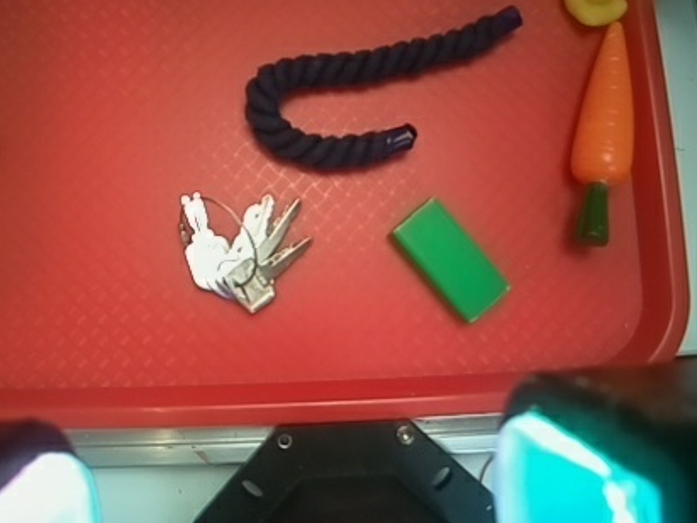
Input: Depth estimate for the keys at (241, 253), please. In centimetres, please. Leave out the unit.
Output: 28.9
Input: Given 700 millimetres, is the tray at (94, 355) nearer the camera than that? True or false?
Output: true
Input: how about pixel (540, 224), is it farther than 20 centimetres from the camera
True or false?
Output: true
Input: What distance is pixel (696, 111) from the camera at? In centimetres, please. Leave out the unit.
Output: 33.2
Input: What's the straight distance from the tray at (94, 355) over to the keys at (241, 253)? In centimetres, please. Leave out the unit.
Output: 9.3
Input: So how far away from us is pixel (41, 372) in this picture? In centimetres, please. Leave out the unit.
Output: 27.4
